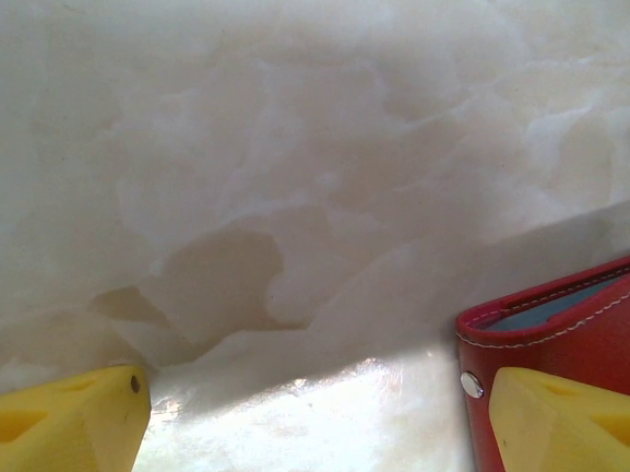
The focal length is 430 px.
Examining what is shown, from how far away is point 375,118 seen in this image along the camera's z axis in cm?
9.8

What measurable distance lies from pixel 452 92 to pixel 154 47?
0.067 metres

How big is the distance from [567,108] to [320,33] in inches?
2.74

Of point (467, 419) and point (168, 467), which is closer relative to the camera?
point (168, 467)

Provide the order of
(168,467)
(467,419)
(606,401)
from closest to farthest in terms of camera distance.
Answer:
(606,401) → (168,467) → (467,419)

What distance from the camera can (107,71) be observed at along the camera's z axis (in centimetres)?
8.1

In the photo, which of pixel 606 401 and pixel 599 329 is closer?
pixel 606 401

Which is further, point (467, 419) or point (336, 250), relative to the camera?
point (467, 419)

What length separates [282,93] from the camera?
91 mm

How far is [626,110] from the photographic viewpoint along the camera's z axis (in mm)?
117

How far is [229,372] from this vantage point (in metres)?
0.099

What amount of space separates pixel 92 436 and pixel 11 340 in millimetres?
29

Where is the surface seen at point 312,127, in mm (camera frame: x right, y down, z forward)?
(0, -24, 94)

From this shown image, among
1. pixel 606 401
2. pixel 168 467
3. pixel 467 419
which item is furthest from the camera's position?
pixel 467 419

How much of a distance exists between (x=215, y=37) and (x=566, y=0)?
0.088 m

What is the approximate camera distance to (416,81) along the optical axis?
99 mm

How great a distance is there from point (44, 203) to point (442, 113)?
8.8 cm

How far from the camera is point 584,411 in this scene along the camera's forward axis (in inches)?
2.77

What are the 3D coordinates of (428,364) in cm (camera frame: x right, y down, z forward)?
(3.0, 3.4, 11.4)

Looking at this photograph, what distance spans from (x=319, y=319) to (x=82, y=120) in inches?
2.59

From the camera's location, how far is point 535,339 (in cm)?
9.6

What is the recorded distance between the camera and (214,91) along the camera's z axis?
87 mm

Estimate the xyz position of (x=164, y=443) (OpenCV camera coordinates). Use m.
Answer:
(-0.034, 0.047, 0.098)
